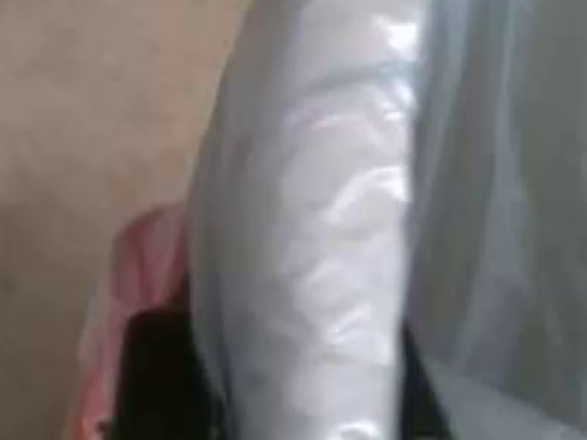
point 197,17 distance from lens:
44.8 cm
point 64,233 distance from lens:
35.2 cm
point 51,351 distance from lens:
32.8 cm
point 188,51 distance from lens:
43.6 cm
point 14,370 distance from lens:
31.3 cm
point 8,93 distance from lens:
35.8 cm
